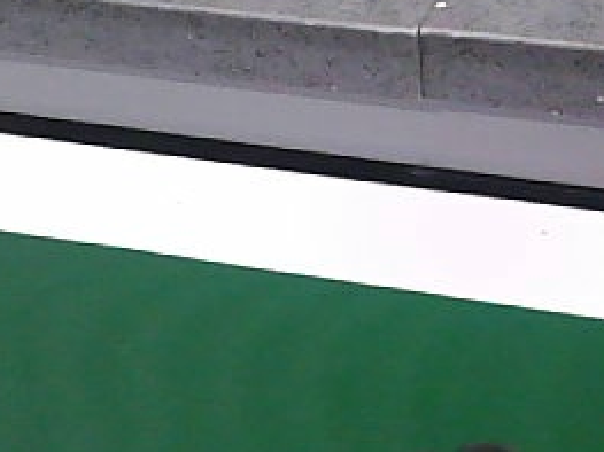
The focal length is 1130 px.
(1) So how far away from us is the surface at x=74, y=297 in this picture?
(A) 44.4 cm (B) 157.4 cm (C) 67.7 cm (D) 103.2 cm
Solution: A
(2) Along the viewing direction, how far away is the surface at x=113, y=203?
(A) 110.2 cm (B) 62.3 cm
Solution: B
(3) I need to know which is nearer the camera, the surface at x=95, y=141 or the surface at x=180, y=276.
(A) the surface at x=180, y=276 (B) the surface at x=95, y=141
Solution: A
(4) Tell me the distance from the viewpoint to the surface at x=214, y=150.
(A) 127.3 cm (B) 17.0 cm (C) 33.2 cm (D) 65.0 cm
Solution: D
